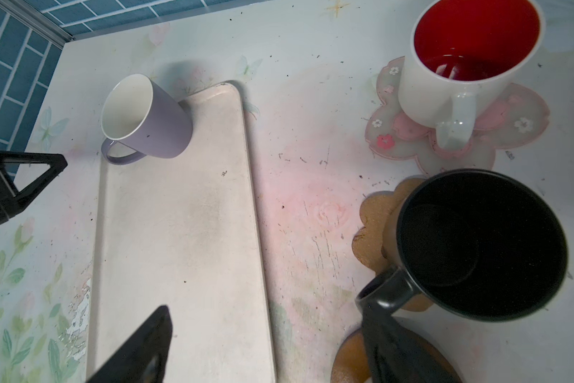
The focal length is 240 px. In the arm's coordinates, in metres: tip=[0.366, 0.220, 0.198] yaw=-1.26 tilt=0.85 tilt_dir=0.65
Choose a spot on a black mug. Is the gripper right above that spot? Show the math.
Black mug: at (479, 243)
Spot straight below the gripper: (324, 282)
Error right in the image ≈ 0.137 m
Error up in the image ≈ 0.035 m
Image right, in the arm's axes = (cos(yaw), sin(yaw)) = (cos(-1.26), sin(-1.26)) = (0.306, -0.952)
Image up, in the arm's axes = (-sin(yaw), cos(yaw)) = (0.952, 0.306)
Move = error right × image right + error up × image up = 0.137 × (0.306, -0.952) + 0.035 × (0.952, 0.306) = (0.075, -0.120) m
Target = tip + move = (0.366, 0.220) + (0.075, -0.120) = (0.441, 0.100) m
Distance to move = √(0.075² + (-0.120)²) = 0.142 m
Lined up (within 0.02 m)? 0.142 ≥ 0.02, so no
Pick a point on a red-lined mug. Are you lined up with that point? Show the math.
Red-lined mug: at (472, 50)
Spot straight below the gripper: (324, 282)
Error right in the image ≈ 0.163 m
Error up in the image ≈ 0.205 m
Image right, in the arm's axes = (cos(yaw), sin(yaw)) = (cos(-1.26), sin(-1.26)) = (0.306, -0.952)
Image up, in the arm's axes = (-sin(yaw), cos(yaw)) = (0.952, 0.306)
Move = error right × image right + error up × image up = 0.163 × (0.306, -0.952) + 0.205 × (0.952, 0.306) = (0.245, -0.092) m
Target = tip + move = (0.366, 0.220) + (0.245, -0.092) = (0.611, 0.128) m
Distance to move = √(0.245² + (-0.092)²) = 0.262 m
Lined up (within 0.02 m)? 0.262 ≥ 0.02, so no
